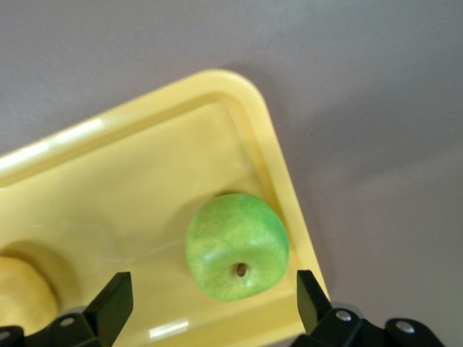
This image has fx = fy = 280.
Measured from the camera, the round green apple is 7 in away.
The tray lies at roughly 10 in from the camera.
A gripper closing on the round green apple needs an opening of about 3 in.
